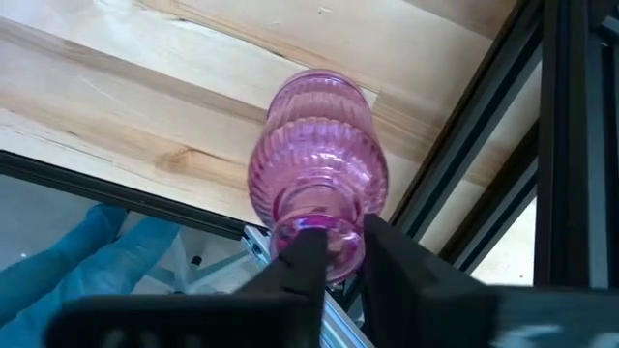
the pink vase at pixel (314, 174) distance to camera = 115 millimeters.
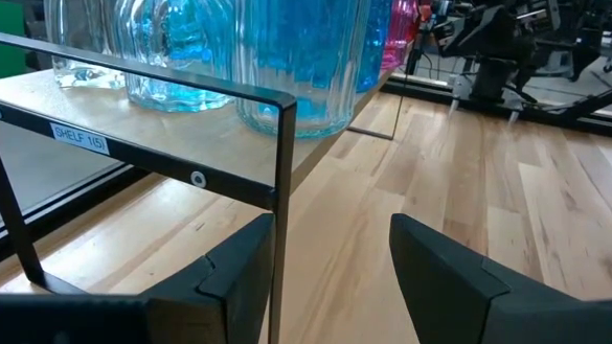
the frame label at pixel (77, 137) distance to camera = 158 millimeters.
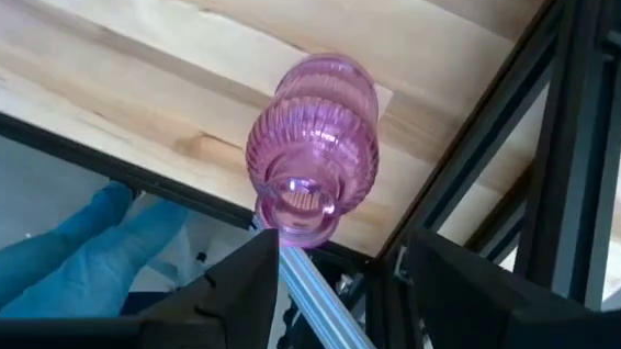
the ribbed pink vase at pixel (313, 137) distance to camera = 141 millimeters.
